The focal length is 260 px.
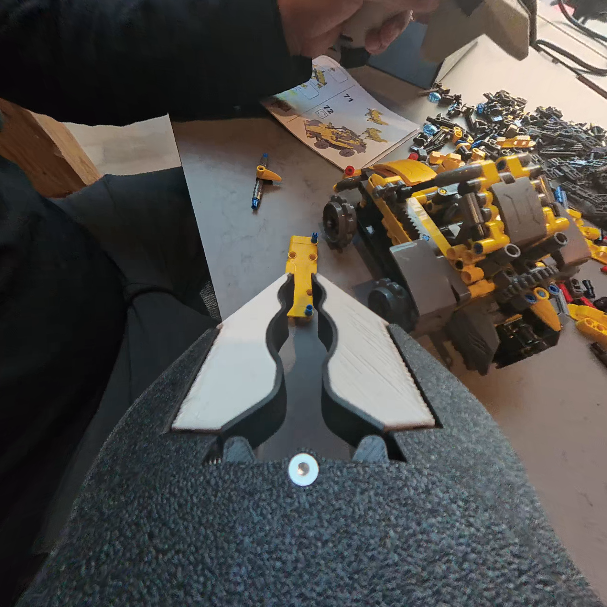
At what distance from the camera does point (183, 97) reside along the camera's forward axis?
262 millimetres

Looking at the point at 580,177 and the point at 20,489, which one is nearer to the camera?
the point at 20,489

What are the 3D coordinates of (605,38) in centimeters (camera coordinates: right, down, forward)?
(52.7, -46.3, 45.0)

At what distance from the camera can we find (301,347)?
0.592ft

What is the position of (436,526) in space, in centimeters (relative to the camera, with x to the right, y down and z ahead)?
(2.3, 3.8, 4.4)

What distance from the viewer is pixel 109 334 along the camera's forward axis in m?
0.259

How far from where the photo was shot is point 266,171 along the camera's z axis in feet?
0.773

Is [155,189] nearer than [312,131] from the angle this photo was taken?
No

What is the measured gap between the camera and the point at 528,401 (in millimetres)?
174

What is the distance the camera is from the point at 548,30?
461mm

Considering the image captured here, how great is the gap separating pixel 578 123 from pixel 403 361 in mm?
479

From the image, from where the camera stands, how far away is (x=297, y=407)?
0.163 meters

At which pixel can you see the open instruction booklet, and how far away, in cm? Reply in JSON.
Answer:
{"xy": [344, 123], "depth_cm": 29.6}

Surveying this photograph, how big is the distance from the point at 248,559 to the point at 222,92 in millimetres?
344

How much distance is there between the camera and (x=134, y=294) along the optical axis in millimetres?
300

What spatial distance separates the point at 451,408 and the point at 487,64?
55.7 cm

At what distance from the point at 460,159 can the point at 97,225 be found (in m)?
0.446

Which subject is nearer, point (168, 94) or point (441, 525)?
point (441, 525)
